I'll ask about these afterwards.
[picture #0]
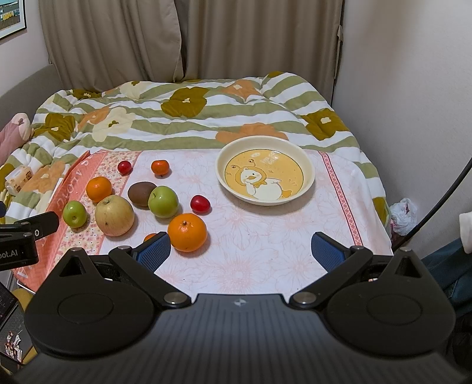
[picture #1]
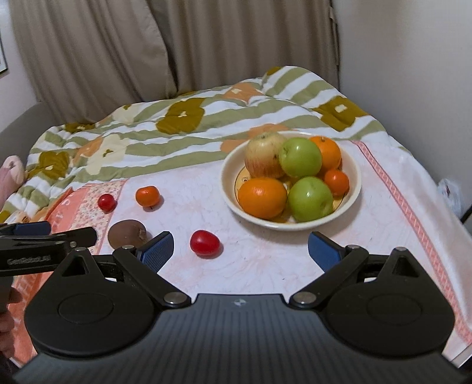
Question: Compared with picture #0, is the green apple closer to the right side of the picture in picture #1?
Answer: yes

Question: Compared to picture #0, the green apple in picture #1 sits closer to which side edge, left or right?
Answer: right

